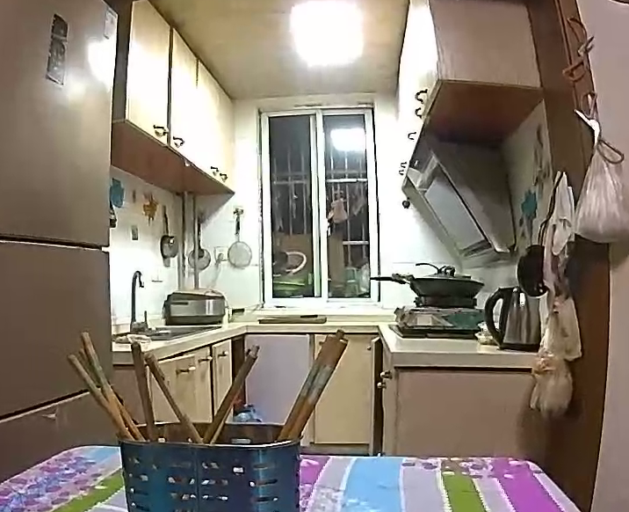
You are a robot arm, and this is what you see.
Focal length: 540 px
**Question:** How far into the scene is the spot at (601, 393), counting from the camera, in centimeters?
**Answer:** 128.1 centimeters

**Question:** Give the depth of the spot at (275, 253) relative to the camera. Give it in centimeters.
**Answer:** 371.8 centimeters

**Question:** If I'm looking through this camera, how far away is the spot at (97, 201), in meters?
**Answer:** 1.275 meters

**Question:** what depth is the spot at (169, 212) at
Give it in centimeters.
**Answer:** 340.7 centimeters

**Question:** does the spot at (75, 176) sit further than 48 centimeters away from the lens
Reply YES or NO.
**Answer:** YES

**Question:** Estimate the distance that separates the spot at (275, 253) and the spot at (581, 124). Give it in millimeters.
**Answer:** 2599 millimeters

